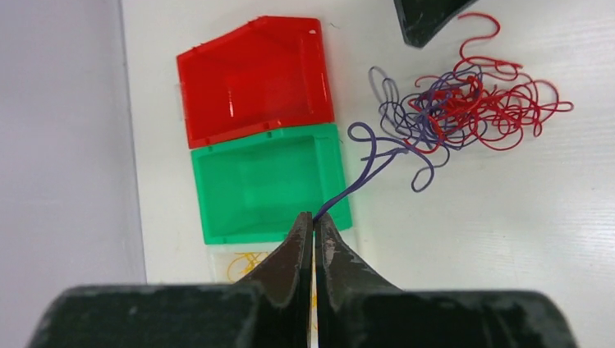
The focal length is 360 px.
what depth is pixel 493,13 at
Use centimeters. 33.6
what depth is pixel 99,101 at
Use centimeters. 60.3
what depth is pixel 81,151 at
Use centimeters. 57.7
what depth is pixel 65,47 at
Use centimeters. 55.9
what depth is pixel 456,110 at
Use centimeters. 33.8
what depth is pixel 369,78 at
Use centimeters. 40.4
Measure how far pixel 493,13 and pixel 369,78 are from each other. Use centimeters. 13.8
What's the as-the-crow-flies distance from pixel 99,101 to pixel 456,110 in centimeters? 56.4
